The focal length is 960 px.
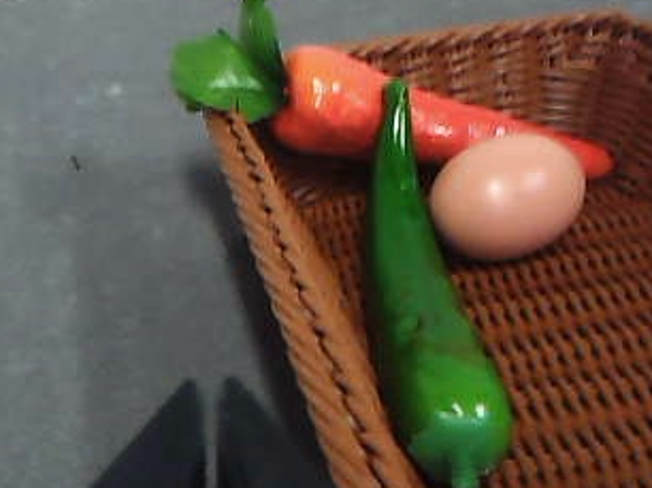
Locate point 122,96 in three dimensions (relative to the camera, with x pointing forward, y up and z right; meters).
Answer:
(0.542, 0.084, -0.116)

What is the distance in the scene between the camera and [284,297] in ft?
0.893

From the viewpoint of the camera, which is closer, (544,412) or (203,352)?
(544,412)

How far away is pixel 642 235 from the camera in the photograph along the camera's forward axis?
0.385 meters

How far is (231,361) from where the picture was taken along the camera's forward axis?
347mm

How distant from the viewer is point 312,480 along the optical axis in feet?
0.315

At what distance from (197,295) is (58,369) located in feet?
0.207

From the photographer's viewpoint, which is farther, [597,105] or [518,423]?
[597,105]

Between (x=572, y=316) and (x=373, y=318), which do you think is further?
(x=572, y=316)

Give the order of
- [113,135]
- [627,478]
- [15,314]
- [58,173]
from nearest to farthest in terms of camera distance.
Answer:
[627,478] → [15,314] → [58,173] → [113,135]

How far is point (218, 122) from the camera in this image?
361 millimetres

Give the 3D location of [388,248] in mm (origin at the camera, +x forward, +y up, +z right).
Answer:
(335, -1, 21)

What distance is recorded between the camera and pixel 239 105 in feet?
1.201

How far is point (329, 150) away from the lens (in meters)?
0.387

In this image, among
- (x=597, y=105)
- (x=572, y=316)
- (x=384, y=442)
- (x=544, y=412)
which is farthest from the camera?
(x=597, y=105)

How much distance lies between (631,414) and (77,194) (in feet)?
0.861

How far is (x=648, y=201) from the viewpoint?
15.82 inches

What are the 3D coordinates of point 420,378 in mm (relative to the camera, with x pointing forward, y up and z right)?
(271, -36, 25)

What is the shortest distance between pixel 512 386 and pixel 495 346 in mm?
20

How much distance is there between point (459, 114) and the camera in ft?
1.288

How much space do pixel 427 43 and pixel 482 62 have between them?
0.027 m

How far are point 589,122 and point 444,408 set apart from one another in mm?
219

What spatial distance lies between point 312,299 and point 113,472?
6.82 inches
